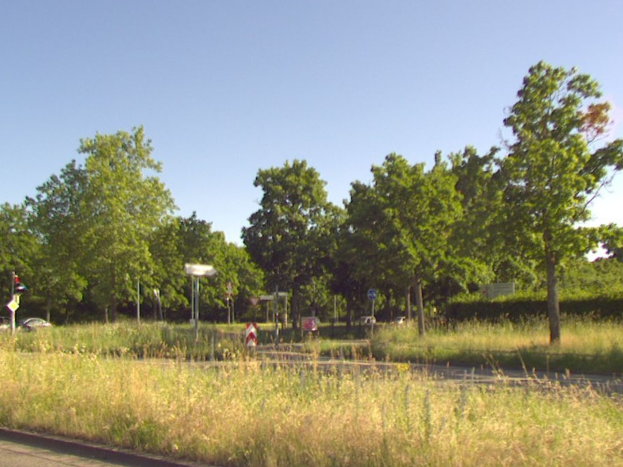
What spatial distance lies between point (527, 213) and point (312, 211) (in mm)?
24969

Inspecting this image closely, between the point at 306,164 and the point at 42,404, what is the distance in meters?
40.9

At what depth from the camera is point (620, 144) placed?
2968cm

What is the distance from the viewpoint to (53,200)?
45515mm

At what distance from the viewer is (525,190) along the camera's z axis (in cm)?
3031

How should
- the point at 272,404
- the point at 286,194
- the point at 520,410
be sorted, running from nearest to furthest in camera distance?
the point at 520,410 < the point at 272,404 < the point at 286,194

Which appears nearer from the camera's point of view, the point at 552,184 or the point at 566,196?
the point at 566,196

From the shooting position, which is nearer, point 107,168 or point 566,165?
point 566,165

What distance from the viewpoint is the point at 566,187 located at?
87.8 feet

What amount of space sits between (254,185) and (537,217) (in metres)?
24.8

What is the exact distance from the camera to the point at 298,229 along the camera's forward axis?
49.2m

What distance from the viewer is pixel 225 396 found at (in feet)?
26.1

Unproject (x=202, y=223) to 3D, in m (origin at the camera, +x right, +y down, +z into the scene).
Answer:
(-7.48, -0.65, 49.42)

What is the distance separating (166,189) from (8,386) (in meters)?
37.8

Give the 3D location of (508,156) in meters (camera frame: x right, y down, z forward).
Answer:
(8.38, -3.14, 31.99)

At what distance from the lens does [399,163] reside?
36.4 m

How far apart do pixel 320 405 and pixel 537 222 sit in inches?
836

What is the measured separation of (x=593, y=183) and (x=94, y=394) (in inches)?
870

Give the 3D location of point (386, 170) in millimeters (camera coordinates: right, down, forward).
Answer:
(3654, -2967, 36616)

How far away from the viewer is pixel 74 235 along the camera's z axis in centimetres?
4248

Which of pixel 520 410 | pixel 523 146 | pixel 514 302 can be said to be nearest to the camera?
pixel 520 410

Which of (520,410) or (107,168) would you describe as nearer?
(520,410)

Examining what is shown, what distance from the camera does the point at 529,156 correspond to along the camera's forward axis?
95.2 ft
